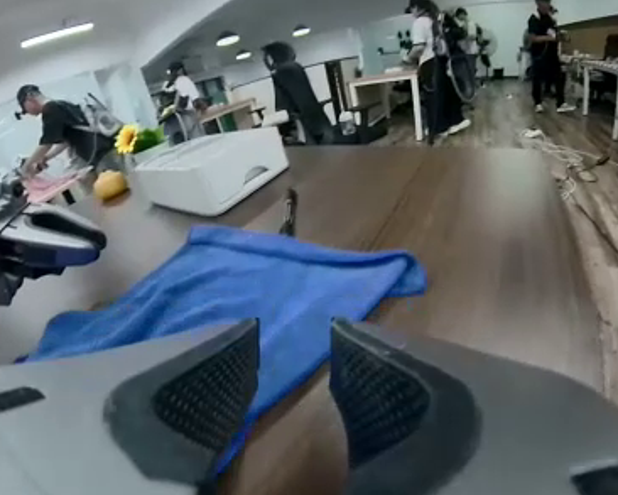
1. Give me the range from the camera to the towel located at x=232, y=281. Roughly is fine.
About 245mm
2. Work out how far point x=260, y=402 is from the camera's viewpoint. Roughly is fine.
About 144mm
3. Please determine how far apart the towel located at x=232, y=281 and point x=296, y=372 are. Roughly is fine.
About 119mm
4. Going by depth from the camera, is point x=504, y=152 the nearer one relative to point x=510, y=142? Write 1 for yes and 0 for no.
1
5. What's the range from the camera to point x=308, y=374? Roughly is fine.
About 157mm
